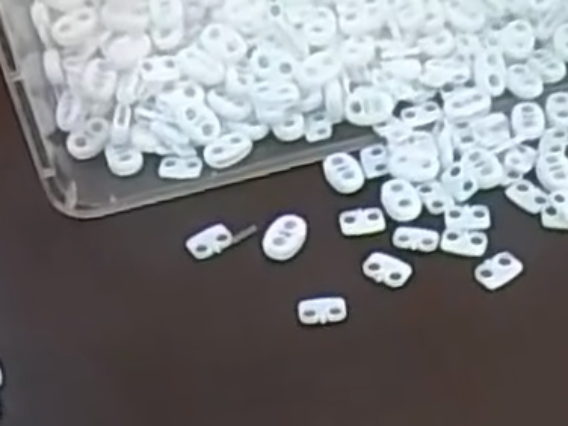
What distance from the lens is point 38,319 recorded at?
405mm

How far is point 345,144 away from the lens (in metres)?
0.463

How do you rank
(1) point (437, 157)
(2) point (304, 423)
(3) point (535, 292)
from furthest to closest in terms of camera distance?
(1) point (437, 157), (3) point (535, 292), (2) point (304, 423)

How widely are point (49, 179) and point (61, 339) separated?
7.5 cm

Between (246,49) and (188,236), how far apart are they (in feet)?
0.312

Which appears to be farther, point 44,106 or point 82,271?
point 44,106

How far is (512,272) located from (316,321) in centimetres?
8.2

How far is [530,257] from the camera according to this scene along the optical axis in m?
0.414

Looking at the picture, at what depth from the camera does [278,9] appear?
47.8 cm

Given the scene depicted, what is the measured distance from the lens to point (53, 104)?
1.529ft

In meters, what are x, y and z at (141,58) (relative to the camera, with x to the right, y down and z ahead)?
(-0.064, -0.069, 0.467)

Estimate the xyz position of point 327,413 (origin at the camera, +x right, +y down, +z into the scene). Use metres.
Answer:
(0.016, 0.072, 0.364)

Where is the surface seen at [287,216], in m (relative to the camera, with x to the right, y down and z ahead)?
(0.002, 0.002, 0.432)

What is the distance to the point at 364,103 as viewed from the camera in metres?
0.463

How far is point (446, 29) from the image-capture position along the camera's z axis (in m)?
0.487

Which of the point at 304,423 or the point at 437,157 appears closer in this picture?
the point at 304,423

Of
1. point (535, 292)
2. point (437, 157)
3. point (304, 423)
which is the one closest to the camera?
point (304, 423)

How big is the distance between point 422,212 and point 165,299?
4.52 inches

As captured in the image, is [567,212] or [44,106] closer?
[567,212]

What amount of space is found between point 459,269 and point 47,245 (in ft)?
0.566

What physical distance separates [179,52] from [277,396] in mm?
176

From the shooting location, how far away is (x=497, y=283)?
40.4 cm

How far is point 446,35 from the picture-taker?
486 mm
